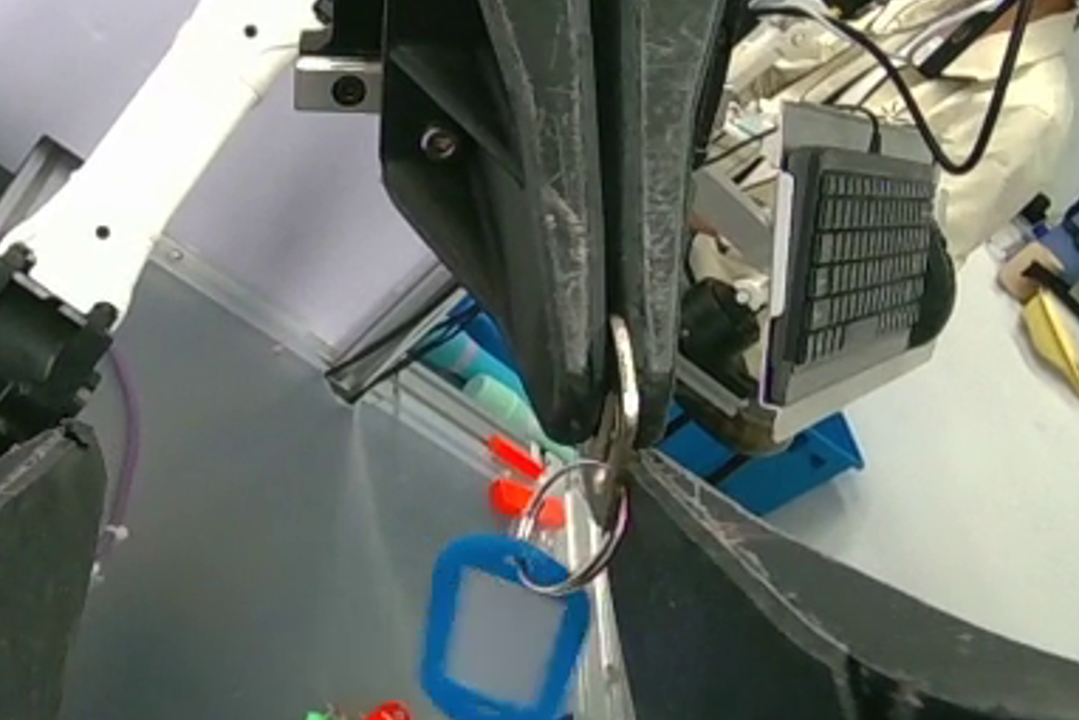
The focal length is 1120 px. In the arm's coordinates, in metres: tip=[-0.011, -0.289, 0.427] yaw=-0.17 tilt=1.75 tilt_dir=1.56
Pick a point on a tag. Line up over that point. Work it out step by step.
Tag: at (504, 642)
Where the gripper would land: (343, 456)
Offset right in the picture ≈ 0.025 m
Offset up in the picture ≈ -0.019 m
Picture right, in the arm's axes = (cos(yaw), sin(yaw)) = (cos(-0.17), sin(-0.17)) = (0.986, -0.169)
Picture up, in the arm's axes = (-sin(yaw), cos(yaw)) = (0.169, 0.986)
Move = offset right × picture right + offset up × picture up = 0.025 × (0.986, -0.169) + (-0.019) × (0.169, 0.986) = (0.021, -0.023) m
New position = tip + move = (-0.011, -0.289) + (0.021, -0.023) = (0.010, -0.312) m
Distance to move = √(0.021² + (-0.023)²) = 0.031 m
Lined up before the move (within 0.02 m)? 0.031 ≥ 0.02, so no
